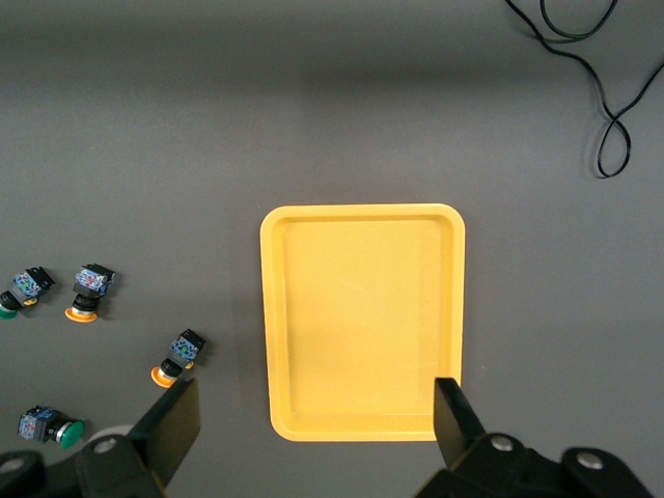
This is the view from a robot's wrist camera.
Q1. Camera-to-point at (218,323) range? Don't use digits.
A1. fifty-eight centimetres

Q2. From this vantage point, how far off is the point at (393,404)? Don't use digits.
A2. fifty-eight centimetres

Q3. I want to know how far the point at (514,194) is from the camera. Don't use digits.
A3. fifty-three centimetres

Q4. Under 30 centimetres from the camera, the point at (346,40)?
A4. no

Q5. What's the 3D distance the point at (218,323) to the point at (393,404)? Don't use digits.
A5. twenty-eight centimetres

